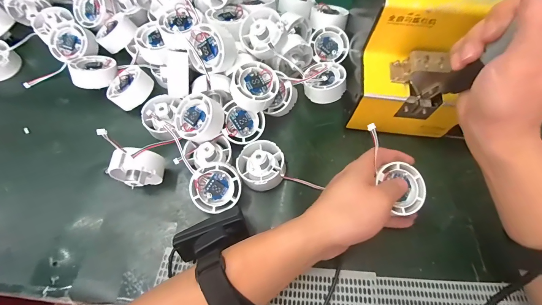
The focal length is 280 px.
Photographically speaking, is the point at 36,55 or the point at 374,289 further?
the point at 36,55

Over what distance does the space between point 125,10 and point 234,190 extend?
1.101 feet

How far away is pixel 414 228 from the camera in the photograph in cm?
30.7

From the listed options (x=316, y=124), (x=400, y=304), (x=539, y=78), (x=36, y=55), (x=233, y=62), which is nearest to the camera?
(x=539, y=78)

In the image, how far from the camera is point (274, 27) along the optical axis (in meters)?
0.341

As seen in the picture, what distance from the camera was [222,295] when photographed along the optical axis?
0.730 feet

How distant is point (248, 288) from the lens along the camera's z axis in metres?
0.222

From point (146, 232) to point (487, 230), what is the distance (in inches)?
14.71

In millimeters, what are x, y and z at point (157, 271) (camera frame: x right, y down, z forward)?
(-120, 126, 294)

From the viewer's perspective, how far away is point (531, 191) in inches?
8.29

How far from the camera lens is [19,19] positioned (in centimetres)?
40.5

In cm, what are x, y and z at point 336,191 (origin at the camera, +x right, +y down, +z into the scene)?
(5.8, 3.4, 24.4)

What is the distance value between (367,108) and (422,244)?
0.575 feet

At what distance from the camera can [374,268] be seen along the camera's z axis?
0.959ft

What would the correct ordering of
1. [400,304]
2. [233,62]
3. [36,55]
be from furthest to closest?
[36,55] > [233,62] > [400,304]

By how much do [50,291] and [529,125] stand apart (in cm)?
45.1

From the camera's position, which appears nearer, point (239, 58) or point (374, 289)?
point (374, 289)

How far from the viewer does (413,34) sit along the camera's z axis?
0.288 m

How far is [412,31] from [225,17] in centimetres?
21.9

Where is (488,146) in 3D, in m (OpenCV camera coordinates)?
(0.173, -0.004, 0.222)

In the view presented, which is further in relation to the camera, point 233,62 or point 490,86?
point 233,62

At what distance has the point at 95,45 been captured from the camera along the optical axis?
1.277 ft

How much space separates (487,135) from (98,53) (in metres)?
0.463
